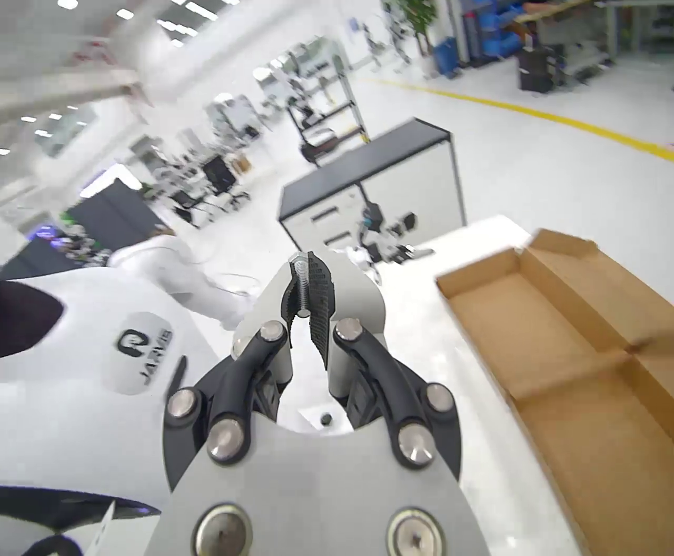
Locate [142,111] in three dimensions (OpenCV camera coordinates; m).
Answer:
(-4.366, -3.836, 5.974)

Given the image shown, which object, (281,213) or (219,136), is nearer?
(281,213)

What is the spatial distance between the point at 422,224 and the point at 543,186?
1.42m

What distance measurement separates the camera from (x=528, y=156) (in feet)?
6.72

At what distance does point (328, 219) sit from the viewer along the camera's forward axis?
1045mm

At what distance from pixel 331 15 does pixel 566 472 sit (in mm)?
7980

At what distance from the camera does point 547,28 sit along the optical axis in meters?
2.54

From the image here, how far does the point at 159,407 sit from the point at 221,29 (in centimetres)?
801.5

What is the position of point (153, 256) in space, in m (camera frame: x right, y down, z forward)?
(-0.301, -0.020, 0.448)

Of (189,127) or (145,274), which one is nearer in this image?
(145,274)

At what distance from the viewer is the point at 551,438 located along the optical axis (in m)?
0.39

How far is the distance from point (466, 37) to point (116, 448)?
6135 millimetres

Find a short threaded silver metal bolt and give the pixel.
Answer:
[299, 287]

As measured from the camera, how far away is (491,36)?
367.1cm

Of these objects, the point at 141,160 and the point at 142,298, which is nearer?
the point at 142,298

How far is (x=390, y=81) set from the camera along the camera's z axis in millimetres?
5126

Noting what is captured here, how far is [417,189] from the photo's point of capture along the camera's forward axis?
1008 mm

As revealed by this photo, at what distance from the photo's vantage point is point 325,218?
1.04 m
